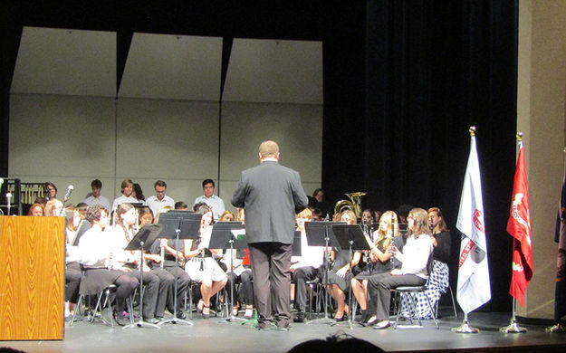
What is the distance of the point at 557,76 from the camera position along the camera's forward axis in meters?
7.18

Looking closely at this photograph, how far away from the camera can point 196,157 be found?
13.8 m

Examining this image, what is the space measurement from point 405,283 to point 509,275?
2000 mm

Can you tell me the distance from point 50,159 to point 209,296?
249 inches

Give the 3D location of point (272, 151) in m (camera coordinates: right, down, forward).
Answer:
(-0.09, -0.21, 6.63)

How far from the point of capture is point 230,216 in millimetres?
8688

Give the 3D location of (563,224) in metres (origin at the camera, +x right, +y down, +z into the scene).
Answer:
(2.43, 0.41, 6.78)

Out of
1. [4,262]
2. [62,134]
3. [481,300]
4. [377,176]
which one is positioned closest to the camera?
[4,262]

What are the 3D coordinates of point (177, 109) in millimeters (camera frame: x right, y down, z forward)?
(-1862, -1186, 13766)

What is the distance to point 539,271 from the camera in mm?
7195

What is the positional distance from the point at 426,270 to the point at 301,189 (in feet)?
4.81

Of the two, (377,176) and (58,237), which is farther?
(377,176)

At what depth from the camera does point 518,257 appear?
6770 mm

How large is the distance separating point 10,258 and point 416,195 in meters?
5.24

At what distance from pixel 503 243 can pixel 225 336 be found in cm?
365

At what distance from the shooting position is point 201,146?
1385cm

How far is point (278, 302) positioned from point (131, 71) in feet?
25.0

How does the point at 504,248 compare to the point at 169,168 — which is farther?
the point at 169,168

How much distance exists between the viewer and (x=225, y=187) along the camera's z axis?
13797 millimetres

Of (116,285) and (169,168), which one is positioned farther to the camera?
(169,168)

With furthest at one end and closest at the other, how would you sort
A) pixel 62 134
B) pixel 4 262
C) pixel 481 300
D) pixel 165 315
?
pixel 62 134, pixel 165 315, pixel 481 300, pixel 4 262

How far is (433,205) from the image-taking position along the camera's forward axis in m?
9.60

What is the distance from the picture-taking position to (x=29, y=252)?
5.77m
